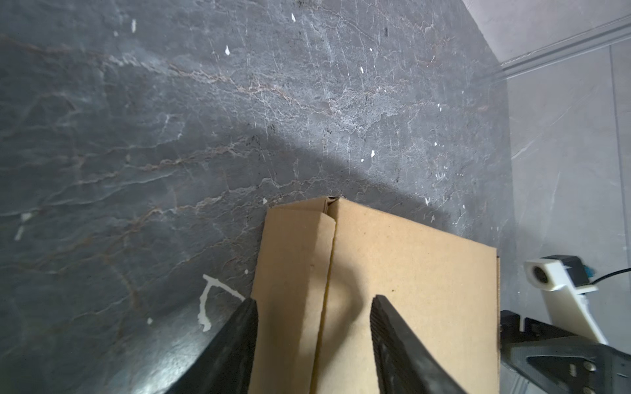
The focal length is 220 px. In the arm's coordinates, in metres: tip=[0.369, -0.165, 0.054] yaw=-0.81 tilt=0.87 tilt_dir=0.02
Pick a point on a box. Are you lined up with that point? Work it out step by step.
Box: pixel (340, 252)
Where the gripper would land, going straight down: (313, 314)
Error right in the picture ≈ 0.007 m
Error up in the picture ≈ 0.025 m
Picture right, in the arm's axes = (cos(yaw), sin(yaw)) = (cos(-0.81), sin(-0.81)) = (0.689, -0.724)
Picture up, in the arm's axes = (-sin(yaw), cos(yaw)) = (0.724, 0.689)
Move = error right × picture right + error up × picture up = 0.007 × (0.689, -0.724) + 0.025 × (0.724, 0.689) = (0.023, 0.012) m
Target = tip + move = (0.369, -0.165) + (0.023, 0.012) = (0.392, -0.153) m
Distance to move = √(0.023² + 0.012²) = 0.026 m
Lined up (within 0.02 m)? 0.026 ≥ 0.02, so no
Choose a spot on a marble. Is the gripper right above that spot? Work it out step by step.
Marble: pixel (160, 136)
Where the gripper would land, going straight down: (313, 314)
Error right in the picture ≈ -0.056 m
Error up in the picture ≈ 0.072 m
Picture right, in the arm's axes = (cos(yaw), sin(yaw)) = (cos(-0.81), sin(-0.81)) = (0.689, -0.724)
Picture up, in the arm's axes = (-sin(yaw), cos(yaw)) = (0.724, 0.689)
Move = error right × picture right + error up × picture up = -0.056 × (0.689, -0.724) + 0.072 × (0.724, 0.689) = (0.014, 0.090) m
Target = tip + move = (0.369, -0.165) + (0.014, 0.090) = (0.383, -0.075) m
Distance to move = √(0.014² + 0.090²) = 0.091 m
Lined up (within 0.02 m)? 0.091 ≥ 0.02, so no
